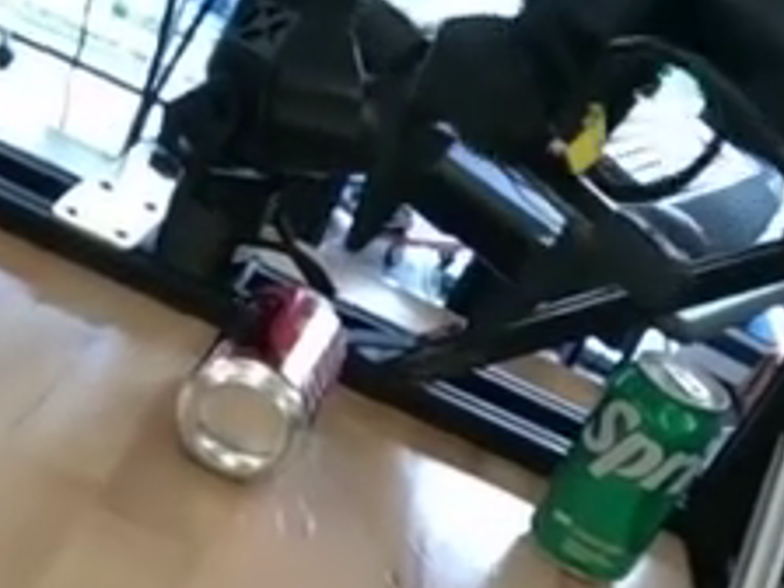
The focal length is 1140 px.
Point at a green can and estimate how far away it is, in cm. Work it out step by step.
Position in the image: (652, 435)
Opposite edges: (569, 569), (691, 364)
Size in pixels = sqrt((691 - 569)**2 + (569 - 364)**2) = 239 px
Actual size ~ 12.9 cm
Distance from the camera = focal length * actual size / size in pixels = 1140 * 12.9 / 239 = 61.5 cm
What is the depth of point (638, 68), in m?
0.47
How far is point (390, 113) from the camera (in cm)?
62.6
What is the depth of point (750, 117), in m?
0.44
